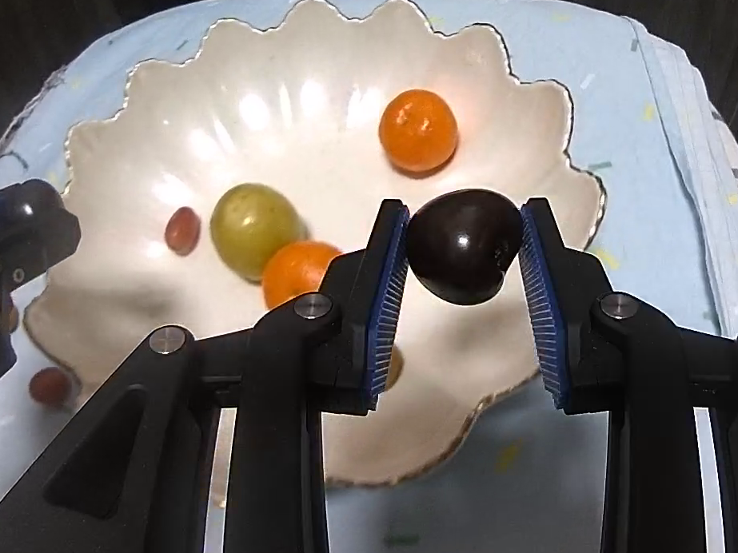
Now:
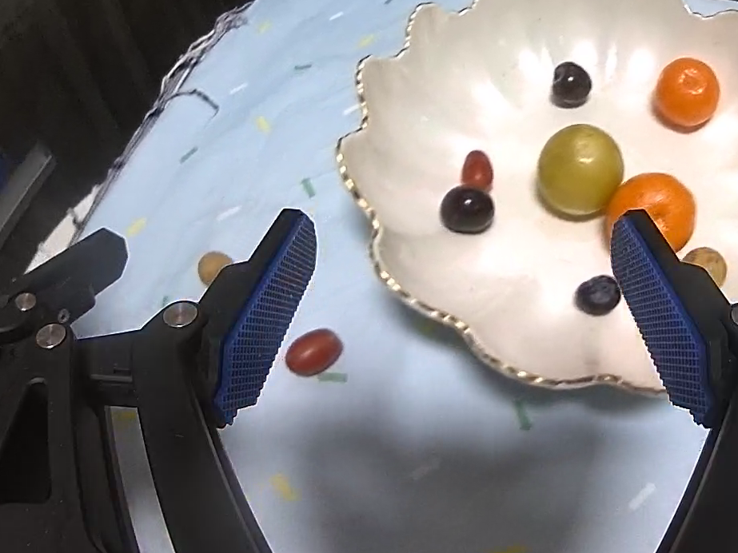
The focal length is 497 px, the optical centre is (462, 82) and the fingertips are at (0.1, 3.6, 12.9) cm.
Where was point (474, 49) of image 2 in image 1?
[193, 101]
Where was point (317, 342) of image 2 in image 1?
[50, 378]
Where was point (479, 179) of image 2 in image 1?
[176, 237]
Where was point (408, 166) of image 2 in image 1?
[112, 226]
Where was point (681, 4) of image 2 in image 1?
[421, 23]
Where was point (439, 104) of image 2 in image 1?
[151, 161]
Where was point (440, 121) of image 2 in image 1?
[151, 178]
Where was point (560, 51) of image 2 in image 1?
[289, 91]
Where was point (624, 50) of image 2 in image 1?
[362, 83]
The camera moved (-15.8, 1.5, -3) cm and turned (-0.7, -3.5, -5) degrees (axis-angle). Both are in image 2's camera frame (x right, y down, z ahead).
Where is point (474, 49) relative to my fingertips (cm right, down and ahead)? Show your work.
Same point in image 1: (193, 101)
Lens distortion: too large to triangulate
Depth ≈ 32.4 cm
Right of the camera = (x - centre x) * depth / focal length = (474 - 462) * 32.4 / 497 = 0.8 cm
Down from the camera = (y - centre y) * depth / focal length = (49 - 82) * 32.4 / 497 = -2.2 cm
Offset = (right, down, depth) - fingertips = (0.8, -2.2, 32.4) - (0.1, 3.6, 12.9) = (0.7, -5.8, 19.5) cm
Is that point where the fingertips would close? no
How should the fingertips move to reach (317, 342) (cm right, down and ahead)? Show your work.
Same point in image 1: (50, 378)
Lens distortion: too large to triangulate
Depth ≈ 20.0 cm
Right of the camera ≈ -6.7 cm
Down from the camera ≈ 12.0 cm
Offset = (right, down, depth) - fingertips = (-6.7, 12.0, 20.0) - (0.1, 3.6, 12.9) = (-6.8, 8.4, 7.1) cm
Is that point where the fingertips would close? no
